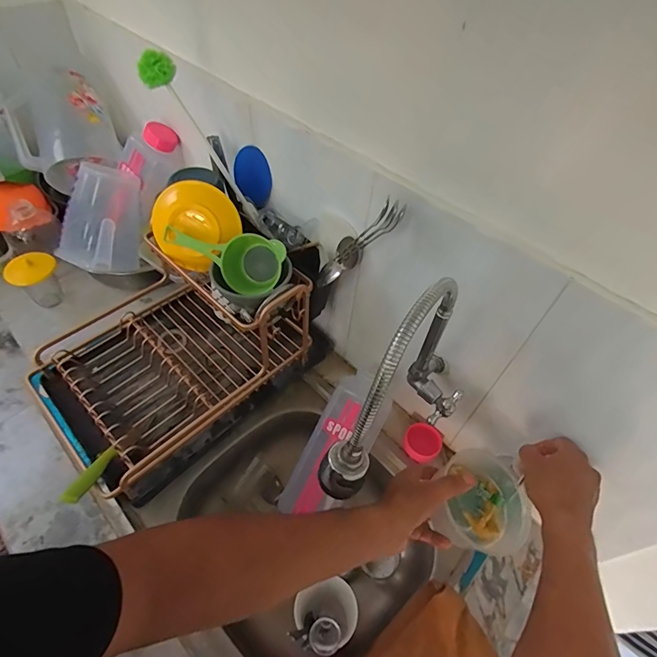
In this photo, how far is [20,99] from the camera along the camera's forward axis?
0.765 m

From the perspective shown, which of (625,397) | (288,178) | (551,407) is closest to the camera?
(625,397)

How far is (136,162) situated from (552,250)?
76.6cm

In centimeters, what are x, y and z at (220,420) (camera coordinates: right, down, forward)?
(-17.9, 15.2, 66.1)

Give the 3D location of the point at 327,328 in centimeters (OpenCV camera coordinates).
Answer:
(-0.2, 0.1, 77.4)

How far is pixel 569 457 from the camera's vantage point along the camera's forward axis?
0.441m

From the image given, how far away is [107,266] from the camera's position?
75.9 centimetres

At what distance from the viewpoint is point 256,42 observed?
0.655 meters

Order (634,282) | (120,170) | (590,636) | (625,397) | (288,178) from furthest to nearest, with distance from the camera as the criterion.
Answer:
(120,170), (288,178), (625,397), (634,282), (590,636)

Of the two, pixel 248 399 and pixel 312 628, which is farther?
pixel 248 399

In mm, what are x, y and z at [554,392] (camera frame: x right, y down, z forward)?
(280, 79, 493)

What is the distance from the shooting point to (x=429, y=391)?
0.556 metres

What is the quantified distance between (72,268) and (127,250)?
0.489ft

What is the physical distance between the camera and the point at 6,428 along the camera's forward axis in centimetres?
64.7

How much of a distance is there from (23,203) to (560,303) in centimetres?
90.6

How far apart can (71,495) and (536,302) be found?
0.611 meters

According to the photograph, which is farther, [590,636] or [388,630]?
[388,630]

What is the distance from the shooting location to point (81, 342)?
68.0 cm

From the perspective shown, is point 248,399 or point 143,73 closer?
point 143,73

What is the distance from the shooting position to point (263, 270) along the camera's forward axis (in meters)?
0.636

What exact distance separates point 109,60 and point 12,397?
2.176 feet

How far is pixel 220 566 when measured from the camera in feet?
1.025

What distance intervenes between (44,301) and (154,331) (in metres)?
0.262
